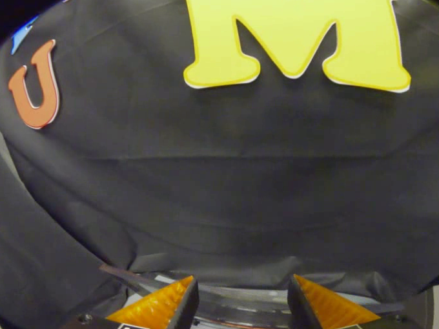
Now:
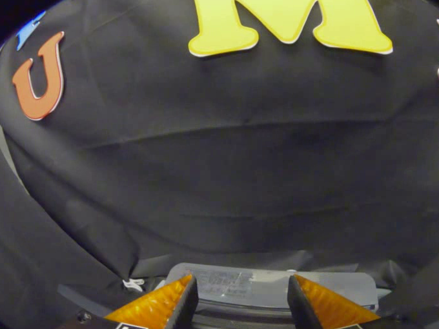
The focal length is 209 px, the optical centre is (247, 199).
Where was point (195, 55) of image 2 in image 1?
[191, 86]
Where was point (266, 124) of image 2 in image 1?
[263, 156]
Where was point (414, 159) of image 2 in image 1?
[409, 189]
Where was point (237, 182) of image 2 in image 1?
[232, 202]
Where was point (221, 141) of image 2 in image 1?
[218, 167]
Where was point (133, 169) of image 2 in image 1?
[133, 183]
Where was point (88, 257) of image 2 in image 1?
[90, 254]
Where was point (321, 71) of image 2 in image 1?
[326, 107]
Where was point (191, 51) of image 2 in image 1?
[186, 82]
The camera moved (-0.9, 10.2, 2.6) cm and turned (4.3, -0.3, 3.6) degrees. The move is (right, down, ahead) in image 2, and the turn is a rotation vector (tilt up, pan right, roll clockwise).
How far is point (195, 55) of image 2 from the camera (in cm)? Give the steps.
Match in image 1: (191, 86)
Lens distortion: too large to triangulate
Depth ≈ 27.9 cm
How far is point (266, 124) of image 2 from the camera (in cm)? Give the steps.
Match in image 1: (263, 156)
Lens distortion: too large to triangulate
Depth ≈ 39.8 cm
